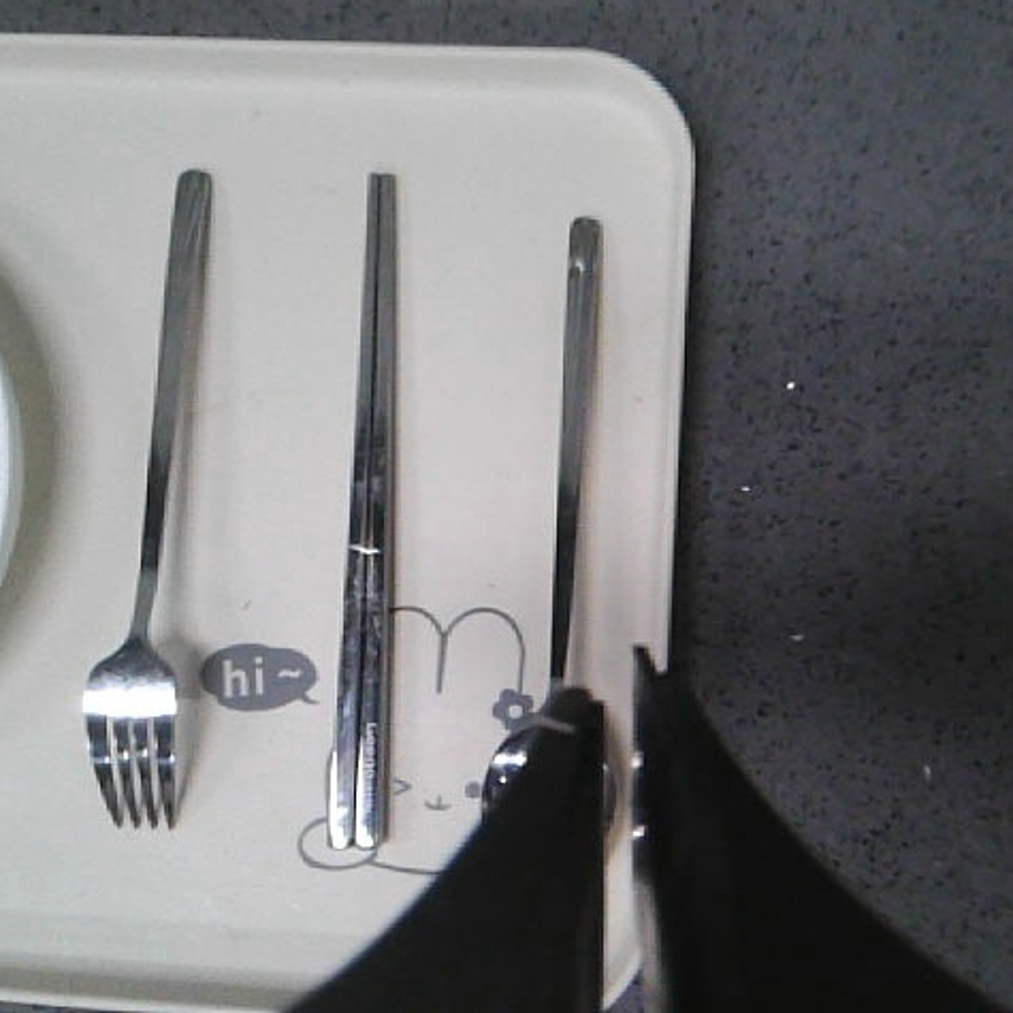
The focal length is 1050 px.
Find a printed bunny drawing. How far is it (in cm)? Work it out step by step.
Position in the image: (461, 694)
Endpoints: (378, 867), (484, 609)
Span in pixels = √((484 − 378)² + (867 − 609)²) = 279 px
Physical span ≈ 7.4 cm
Depth = focal length × physical span / span in pixels = 1050 × 7.4 / 279 = 27.8 cm
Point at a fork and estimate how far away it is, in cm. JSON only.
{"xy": [133, 687], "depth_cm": 27.9}
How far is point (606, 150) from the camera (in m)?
0.308
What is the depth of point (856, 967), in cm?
6.5
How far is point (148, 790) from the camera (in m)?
0.284
